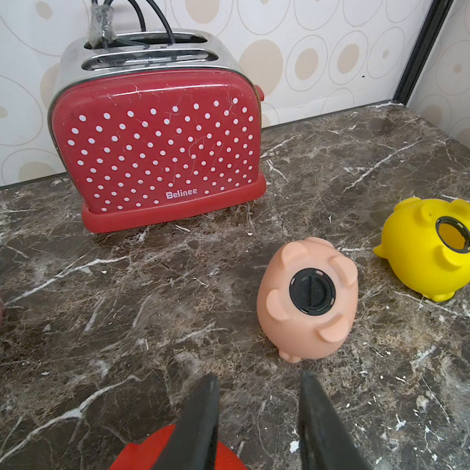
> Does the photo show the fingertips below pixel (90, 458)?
no
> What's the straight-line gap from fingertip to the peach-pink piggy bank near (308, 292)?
0.174 meters
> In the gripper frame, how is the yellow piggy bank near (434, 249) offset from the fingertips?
right by 0.198 meters, then down by 0.064 meters, then forward by 0.205 meters
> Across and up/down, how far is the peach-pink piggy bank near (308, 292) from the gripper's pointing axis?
right by 0.049 meters, then down by 0.076 meters
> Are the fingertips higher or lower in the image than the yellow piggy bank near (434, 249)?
lower
